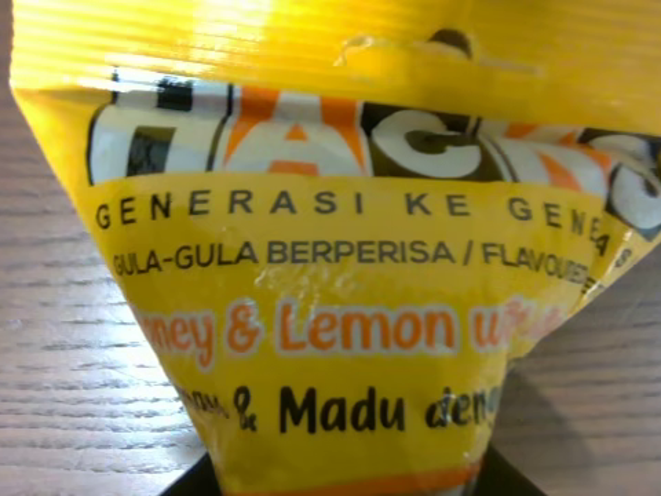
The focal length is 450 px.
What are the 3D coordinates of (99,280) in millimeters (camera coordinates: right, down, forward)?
(-53, 7, 104)

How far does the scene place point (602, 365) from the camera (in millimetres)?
113

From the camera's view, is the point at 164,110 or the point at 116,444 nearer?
the point at 164,110

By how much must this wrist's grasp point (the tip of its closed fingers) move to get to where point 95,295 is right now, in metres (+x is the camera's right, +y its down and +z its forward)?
(-0.057, -0.023, 0.010)

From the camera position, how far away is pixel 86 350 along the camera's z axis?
109mm

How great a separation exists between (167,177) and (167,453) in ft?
0.278

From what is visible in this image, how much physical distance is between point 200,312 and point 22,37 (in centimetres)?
5.6

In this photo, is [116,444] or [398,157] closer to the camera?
[398,157]

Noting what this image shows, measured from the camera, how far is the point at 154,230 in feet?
0.209

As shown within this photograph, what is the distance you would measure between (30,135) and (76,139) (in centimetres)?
3.3

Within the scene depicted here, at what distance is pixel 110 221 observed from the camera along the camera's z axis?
0.067 metres

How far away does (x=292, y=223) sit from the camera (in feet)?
0.200

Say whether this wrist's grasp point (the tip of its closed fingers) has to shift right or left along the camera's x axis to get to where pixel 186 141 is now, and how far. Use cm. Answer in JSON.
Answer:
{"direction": "left", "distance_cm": 2.5}

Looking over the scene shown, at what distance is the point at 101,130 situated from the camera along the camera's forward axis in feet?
0.234

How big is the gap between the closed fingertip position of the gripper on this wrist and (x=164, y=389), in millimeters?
47

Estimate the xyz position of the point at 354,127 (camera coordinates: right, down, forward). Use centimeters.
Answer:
(0.4, -2.0, 7.4)

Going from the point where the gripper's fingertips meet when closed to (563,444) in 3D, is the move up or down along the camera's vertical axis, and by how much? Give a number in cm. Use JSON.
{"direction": "down", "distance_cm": 1.9}

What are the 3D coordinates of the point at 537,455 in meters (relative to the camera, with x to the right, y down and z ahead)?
(0.057, 0.057, 0.121)

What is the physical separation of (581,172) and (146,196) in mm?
71

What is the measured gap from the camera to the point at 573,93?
0.083m

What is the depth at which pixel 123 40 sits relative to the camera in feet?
0.243

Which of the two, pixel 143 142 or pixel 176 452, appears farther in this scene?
pixel 176 452

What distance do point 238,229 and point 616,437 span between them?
122 mm

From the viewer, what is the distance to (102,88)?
2.92 inches

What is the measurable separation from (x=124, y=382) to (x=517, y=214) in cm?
9.9
